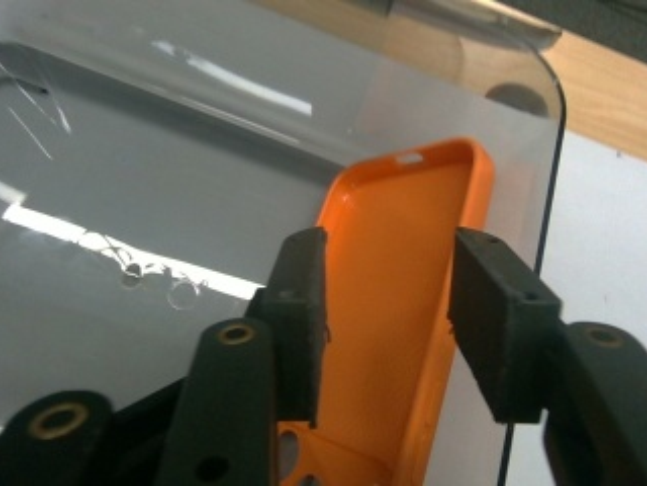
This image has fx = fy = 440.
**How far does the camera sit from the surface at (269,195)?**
202 mm

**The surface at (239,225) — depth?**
196 mm

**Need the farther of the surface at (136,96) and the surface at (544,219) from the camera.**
the surface at (136,96)

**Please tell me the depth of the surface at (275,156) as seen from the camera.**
209 mm

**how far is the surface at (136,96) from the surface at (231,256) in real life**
90 mm

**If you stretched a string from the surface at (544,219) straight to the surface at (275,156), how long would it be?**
145 mm

